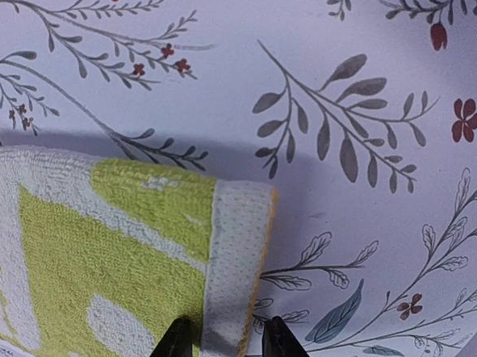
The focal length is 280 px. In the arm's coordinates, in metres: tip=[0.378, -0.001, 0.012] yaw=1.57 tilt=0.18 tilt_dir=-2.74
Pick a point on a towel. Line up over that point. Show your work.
Towel: pixel (89, 251)
Spot straight below the gripper: (227, 328)
Error right in the image ≈ -0.047 m
Error up in the image ≈ 0.032 m
Image right, in the arm's axes = (cos(yaw), sin(yaw)) = (cos(1.57), sin(1.57)) = (0.001, 1.000)
Image up, in the arm's axes = (-sin(yaw), cos(yaw)) = (-1.000, 0.001)
Move = error right * image right + error up * image up = -0.047 * (0.001, 1.000) + 0.032 * (-1.000, 0.001) = (-0.032, -0.047) m
New position = tip + move = (0.378, -0.001) + (-0.032, -0.047) = (0.346, -0.048) m
Distance to move = sqrt((-0.032)^2 + (-0.047)^2) = 0.057 m
Lined up before moving (within 0.02 m)? 0.057 >= 0.02, so no
